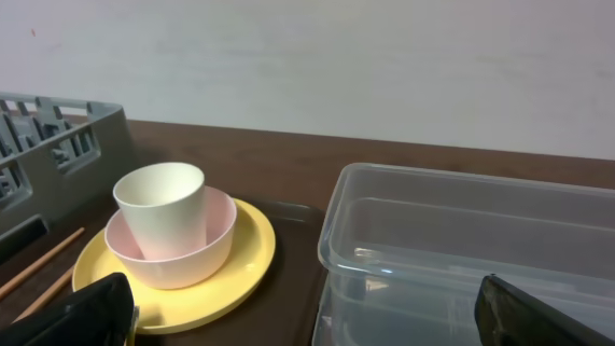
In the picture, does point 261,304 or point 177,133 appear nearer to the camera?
point 261,304

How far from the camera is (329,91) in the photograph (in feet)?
1.948

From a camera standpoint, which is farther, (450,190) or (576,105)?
(576,105)

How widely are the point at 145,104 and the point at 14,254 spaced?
0.403 meters

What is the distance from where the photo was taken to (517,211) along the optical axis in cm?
30.1

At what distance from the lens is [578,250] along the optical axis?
0.991 ft

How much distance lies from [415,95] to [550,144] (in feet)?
0.743

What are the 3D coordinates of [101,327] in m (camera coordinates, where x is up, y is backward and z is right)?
(-0.037, -0.081, -0.049)

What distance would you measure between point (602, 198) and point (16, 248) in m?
0.524

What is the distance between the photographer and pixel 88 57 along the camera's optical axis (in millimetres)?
651

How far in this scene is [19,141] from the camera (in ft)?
1.771

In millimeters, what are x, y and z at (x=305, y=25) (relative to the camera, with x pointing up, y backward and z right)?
(233, -553, -3)

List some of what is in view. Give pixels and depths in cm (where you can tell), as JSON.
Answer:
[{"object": "white cup", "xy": [157, 202]}, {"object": "clear tub", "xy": [486, 244]}, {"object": "plate", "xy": [250, 255], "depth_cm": 34.2}]

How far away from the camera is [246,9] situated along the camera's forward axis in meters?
0.559

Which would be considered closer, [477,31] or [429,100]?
[477,31]

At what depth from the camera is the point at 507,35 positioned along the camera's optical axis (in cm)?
50.2

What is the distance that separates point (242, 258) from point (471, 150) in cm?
42.4

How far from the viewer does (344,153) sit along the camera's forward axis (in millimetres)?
563
